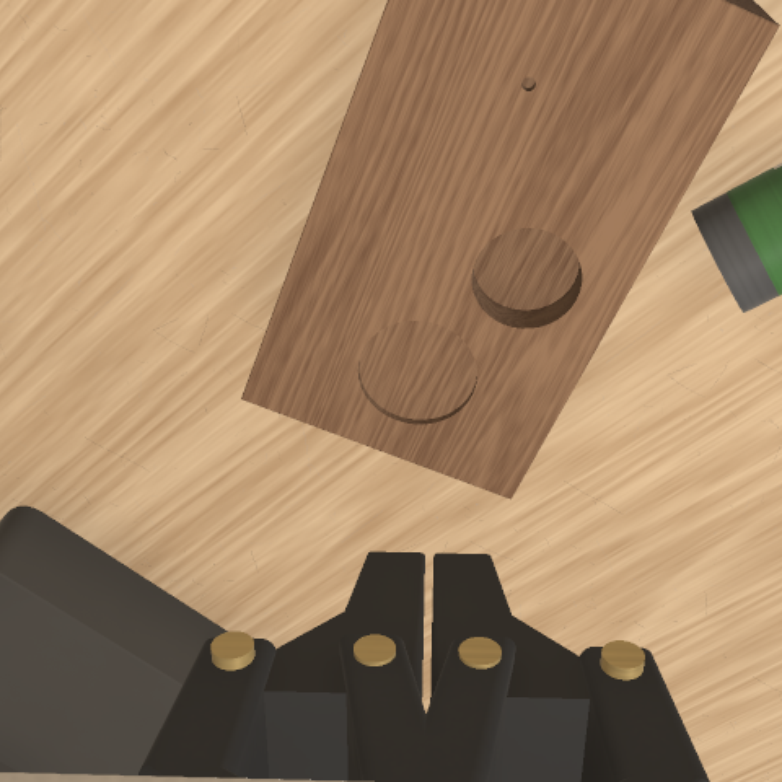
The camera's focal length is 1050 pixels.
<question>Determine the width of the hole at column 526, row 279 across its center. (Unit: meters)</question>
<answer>0.040</answer>
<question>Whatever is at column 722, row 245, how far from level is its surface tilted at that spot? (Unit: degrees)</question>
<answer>38</answer>
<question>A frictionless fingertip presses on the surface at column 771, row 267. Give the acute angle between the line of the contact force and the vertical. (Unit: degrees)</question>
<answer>4</answer>
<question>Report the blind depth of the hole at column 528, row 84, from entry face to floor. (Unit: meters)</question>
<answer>0.004</answer>
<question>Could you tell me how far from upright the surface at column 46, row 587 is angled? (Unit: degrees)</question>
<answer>0</answer>
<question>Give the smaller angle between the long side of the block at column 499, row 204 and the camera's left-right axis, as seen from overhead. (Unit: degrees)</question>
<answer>69</answer>
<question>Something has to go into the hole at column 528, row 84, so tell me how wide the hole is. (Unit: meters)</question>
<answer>0.005</answer>
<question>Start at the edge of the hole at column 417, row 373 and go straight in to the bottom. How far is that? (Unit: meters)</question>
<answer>0.003</answer>
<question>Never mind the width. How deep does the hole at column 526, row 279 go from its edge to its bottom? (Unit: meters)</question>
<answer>0.015</answer>
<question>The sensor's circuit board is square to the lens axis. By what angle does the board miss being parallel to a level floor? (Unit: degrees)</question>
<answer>31</answer>
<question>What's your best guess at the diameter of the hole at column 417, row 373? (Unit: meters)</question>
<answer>0.046</answer>
